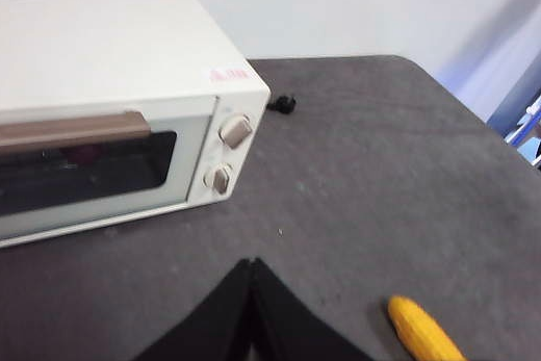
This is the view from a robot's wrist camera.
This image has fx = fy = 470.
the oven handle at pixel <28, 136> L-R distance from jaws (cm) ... left: 17.3
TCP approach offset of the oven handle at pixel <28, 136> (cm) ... 25.1
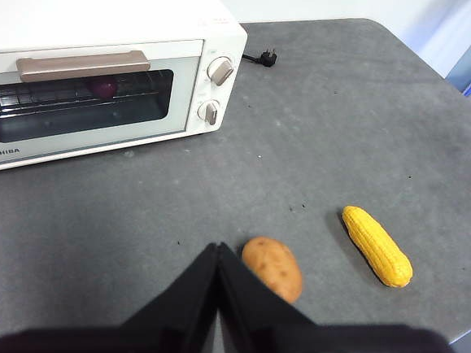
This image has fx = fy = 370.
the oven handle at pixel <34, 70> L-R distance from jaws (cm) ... left: 18.2
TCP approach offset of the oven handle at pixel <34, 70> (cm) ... 27.8
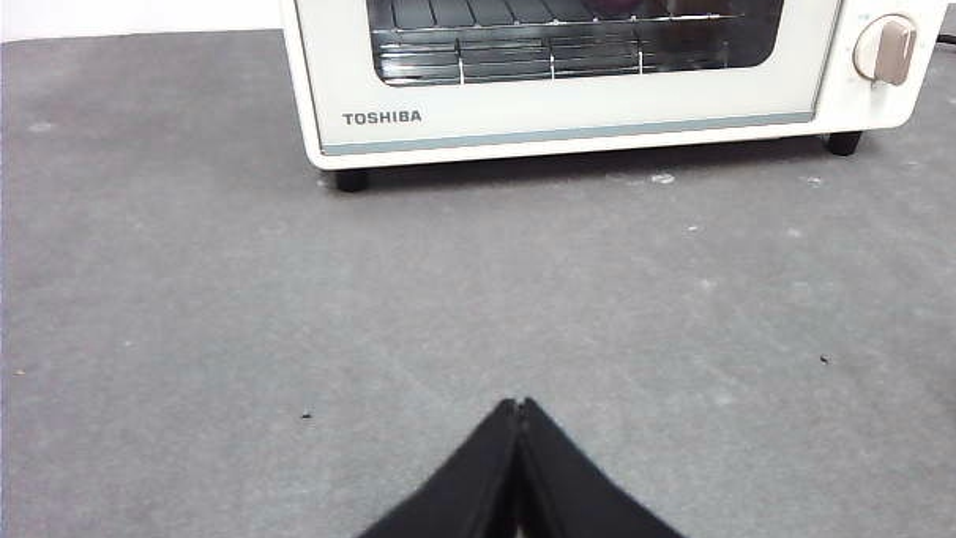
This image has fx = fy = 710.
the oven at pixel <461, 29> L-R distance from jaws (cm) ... left: 3.0
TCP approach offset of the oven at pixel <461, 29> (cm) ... 28.8
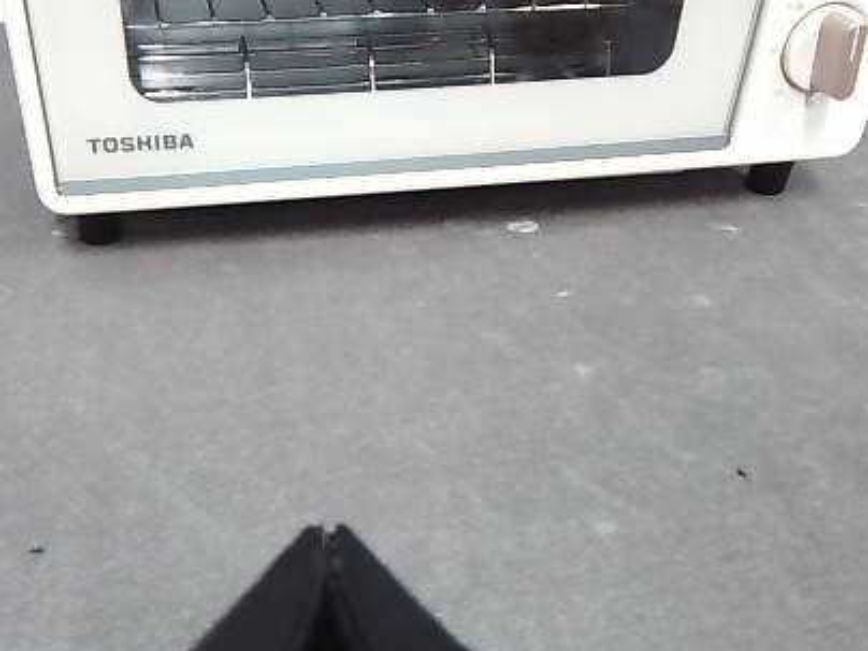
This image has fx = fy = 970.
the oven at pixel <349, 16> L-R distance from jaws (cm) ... right: 0.8
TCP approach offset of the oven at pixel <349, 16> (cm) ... 29.6
